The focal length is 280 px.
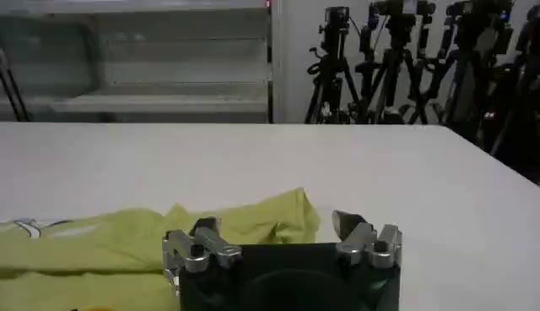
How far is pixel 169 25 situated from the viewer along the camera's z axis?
132.4 cm

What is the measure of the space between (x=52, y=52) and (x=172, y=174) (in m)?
1.162

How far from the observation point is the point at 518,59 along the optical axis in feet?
3.801

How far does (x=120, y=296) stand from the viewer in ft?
0.782

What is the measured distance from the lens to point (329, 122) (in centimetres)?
111.3

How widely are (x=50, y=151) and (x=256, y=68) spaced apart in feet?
3.332

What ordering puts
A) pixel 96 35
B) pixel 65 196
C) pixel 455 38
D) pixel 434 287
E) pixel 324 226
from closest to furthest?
pixel 434 287 < pixel 324 226 < pixel 65 196 < pixel 455 38 < pixel 96 35

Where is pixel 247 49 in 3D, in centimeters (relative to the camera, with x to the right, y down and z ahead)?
(-12.4, -53.5, 134.3)

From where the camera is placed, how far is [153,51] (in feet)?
4.517

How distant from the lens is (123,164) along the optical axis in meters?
0.473

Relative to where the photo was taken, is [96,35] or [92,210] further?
[96,35]

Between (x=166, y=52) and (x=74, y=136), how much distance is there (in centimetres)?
91.4

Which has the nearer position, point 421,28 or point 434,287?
point 434,287

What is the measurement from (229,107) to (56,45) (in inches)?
32.16

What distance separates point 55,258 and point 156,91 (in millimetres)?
1136

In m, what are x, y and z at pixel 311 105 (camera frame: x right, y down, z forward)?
(0.187, -0.270, 1.361)

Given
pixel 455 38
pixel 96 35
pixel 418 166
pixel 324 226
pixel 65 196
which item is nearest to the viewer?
pixel 324 226

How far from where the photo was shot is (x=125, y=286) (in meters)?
0.247

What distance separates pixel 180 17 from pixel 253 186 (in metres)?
1.219

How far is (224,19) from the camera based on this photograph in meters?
1.296

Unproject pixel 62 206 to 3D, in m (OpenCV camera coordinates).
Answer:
(-0.277, 0.060, 0.362)

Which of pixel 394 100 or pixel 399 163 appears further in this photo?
pixel 394 100

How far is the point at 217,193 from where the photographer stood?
0.387 metres
